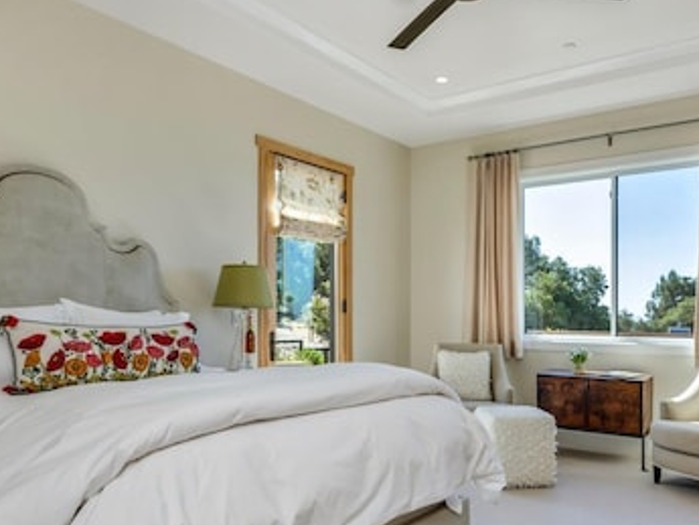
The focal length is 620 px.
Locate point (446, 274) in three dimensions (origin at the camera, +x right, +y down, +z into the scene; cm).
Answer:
(93, 13, 581)

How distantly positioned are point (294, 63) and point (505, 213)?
2163mm

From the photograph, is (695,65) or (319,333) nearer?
(695,65)

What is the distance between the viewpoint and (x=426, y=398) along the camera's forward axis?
2429mm

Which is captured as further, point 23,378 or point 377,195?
point 377,195

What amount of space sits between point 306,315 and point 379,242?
110cm

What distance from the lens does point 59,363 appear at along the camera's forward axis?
8.84 feet

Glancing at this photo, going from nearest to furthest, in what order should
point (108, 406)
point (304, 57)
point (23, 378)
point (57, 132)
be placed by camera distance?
point (108, 406) < point (23, 378) < point (57, 132) < point (304, 57)

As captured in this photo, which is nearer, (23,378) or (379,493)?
(379,493)

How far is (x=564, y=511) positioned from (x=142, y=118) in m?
3.39

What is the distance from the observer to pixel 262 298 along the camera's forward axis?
3.94 metres

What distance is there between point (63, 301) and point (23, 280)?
0.68 ft

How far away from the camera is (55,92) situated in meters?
3.59

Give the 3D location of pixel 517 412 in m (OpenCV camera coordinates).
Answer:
(1.13, 1.01, 3.99)

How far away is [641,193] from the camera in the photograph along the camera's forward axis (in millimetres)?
4853

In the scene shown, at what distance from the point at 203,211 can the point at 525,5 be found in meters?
2.37

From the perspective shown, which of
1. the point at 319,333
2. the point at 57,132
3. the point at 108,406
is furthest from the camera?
the point at 319,333

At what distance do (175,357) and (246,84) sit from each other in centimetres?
229

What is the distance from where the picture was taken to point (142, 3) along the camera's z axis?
3649 millimetres

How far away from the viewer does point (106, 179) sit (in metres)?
3.77

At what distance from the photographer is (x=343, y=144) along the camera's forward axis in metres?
5.42

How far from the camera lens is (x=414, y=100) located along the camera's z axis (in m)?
5.06

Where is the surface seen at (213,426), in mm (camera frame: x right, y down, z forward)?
(-355, 441, 1664)
